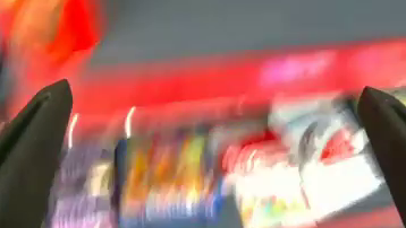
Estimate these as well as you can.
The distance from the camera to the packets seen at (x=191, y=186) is 0.619 m.
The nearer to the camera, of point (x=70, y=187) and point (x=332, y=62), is point (x=332, y=62).
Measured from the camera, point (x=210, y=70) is 0.272 m away.
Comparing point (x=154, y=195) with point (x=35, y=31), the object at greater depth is point (x=154, y=195).
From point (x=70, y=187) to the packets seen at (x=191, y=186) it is 0.204 m.
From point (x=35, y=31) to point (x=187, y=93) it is 0.110 m.
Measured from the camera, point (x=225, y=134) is 0.688 m away.
